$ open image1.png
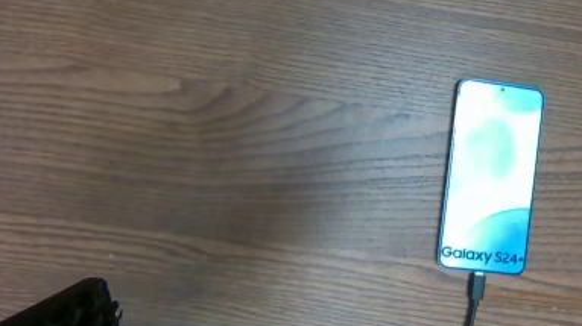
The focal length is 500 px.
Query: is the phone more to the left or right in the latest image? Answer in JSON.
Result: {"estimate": "right"}
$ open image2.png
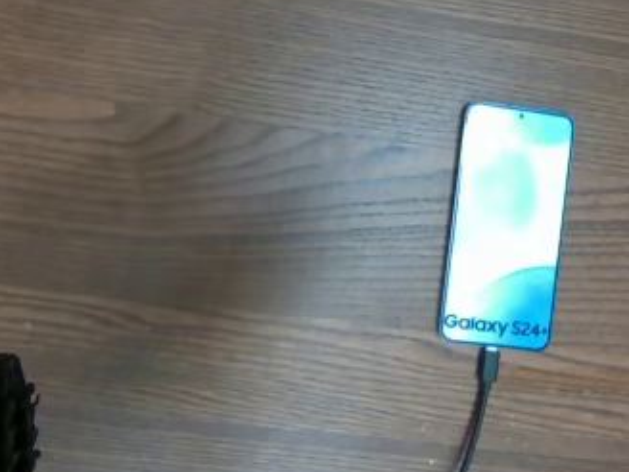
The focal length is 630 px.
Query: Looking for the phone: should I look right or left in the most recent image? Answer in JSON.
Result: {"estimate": "right"}
